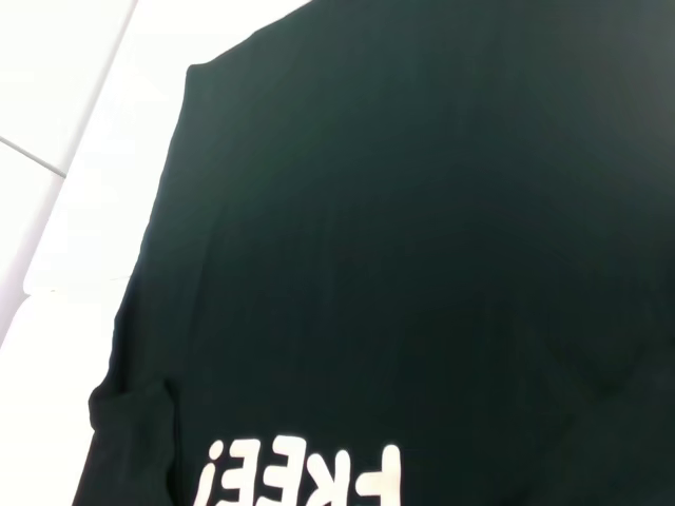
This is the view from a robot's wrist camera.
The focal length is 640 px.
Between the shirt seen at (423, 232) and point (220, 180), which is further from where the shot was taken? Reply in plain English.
The more distant is point (220, 180).
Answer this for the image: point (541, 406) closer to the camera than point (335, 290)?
Yes
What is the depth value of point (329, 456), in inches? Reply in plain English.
Maybe 15.6in.
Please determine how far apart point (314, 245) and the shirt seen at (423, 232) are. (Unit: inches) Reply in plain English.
Close to 3.9in.
